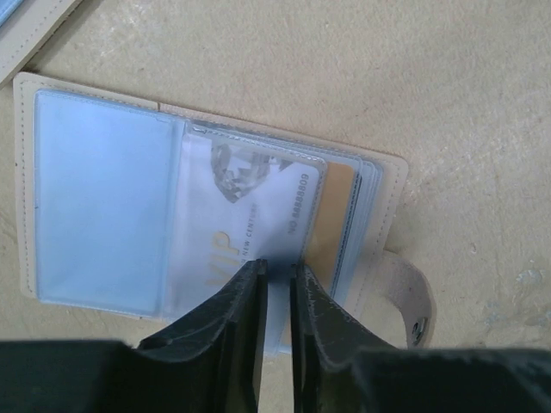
Could you estimate how far the point at x=312, y=119 is from the camera?
A. 14.6 centimeters
B. 7.8 centimeters
C. 27.3 centimeters
D. 4.1 centimeters
Answer:
A
Could you estimate how far the point at x=86, y=318 is from the camera?
A. 8.9 centimeters
B. 42.8 centimeters
C. 4.1 centimeters
D. 19.5 centimeters
Answer:
D
Could you estimate how far the point at x=355, y=343 is from the camera?
A. 3.8 centimeters
B. 7.1 centimeters
Answer:
B
Could you estimate how far the point at x=184, y=348 is from the camera?
A. 6.8 centimeters
B. 10.1 centimeters
Answer:
A
Could you estimate how far the point at x=539, y=157 is from the camera?
A. 29.9 centimeters
B. 13.9 centimeters
Answer:
B
